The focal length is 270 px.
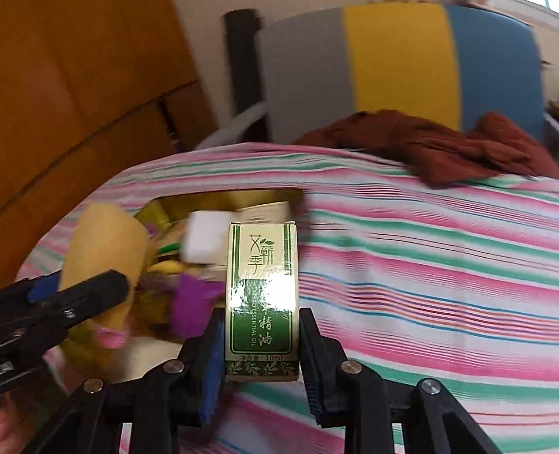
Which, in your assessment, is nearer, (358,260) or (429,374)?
(429,374)

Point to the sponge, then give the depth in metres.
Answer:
(109,253), 0.139 metres

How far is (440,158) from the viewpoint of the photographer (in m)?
0.342

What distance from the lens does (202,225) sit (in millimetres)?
319

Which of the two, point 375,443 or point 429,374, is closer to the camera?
point 375,443

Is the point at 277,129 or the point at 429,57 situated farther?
the point at 277,129

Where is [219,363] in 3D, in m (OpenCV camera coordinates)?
(-0.021, 0.050, 0.089)

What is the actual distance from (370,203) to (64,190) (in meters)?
0.997

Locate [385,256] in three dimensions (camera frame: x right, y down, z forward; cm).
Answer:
(11.3, 3.0, 27.2)

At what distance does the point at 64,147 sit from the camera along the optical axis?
28.91 inches

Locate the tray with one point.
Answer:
(223, 198)

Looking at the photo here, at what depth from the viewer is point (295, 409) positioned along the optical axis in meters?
0.169

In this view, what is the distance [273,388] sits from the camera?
18.6 cm

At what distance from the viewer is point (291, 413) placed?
16.6cm

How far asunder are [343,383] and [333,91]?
3.313 ft

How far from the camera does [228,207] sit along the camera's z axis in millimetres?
374

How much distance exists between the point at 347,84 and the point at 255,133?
1.506ft

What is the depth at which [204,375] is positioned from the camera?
0.234 ft

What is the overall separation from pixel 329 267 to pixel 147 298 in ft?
0.619
